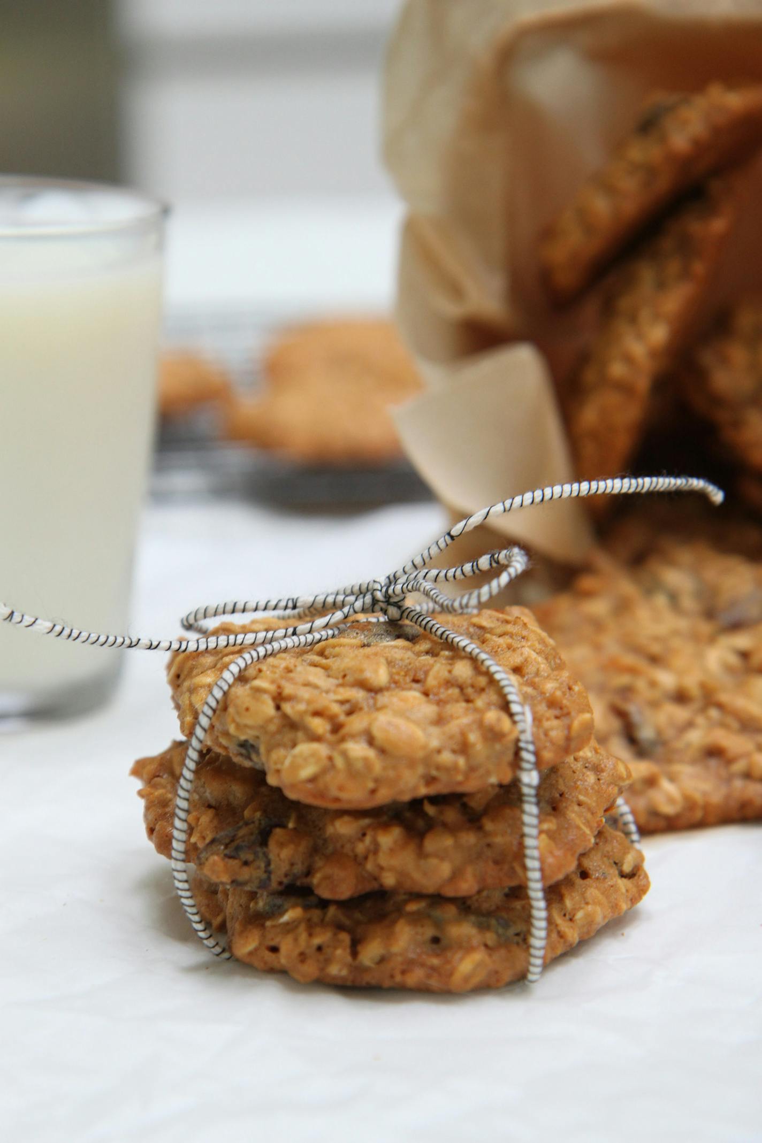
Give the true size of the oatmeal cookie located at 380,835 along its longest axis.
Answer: 7.0 cm.
